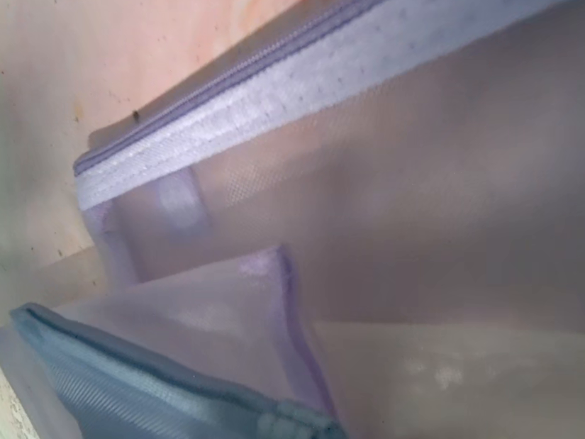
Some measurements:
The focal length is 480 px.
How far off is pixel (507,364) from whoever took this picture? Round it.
roughly 8 centimeters
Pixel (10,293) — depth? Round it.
roughly 26 centimeters
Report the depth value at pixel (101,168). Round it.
roughly 15 centimeters
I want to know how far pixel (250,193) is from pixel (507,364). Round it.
roughly 6 centimeters
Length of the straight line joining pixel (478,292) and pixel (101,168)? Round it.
roughly 12 centimeters
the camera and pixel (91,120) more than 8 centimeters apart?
yes
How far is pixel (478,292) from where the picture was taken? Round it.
roughly 8 centimeters
